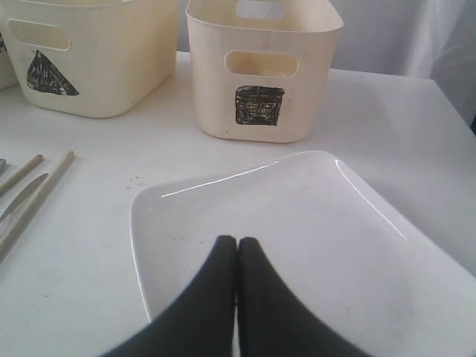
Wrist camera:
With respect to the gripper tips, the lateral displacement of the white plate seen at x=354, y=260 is ten centimetres to the right.
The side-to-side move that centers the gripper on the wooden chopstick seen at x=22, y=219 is nineteen centimetres to the left.
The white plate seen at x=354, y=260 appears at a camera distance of thirty-two centimetres.
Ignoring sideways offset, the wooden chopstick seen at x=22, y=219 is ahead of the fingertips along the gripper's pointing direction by twenty centimetres.
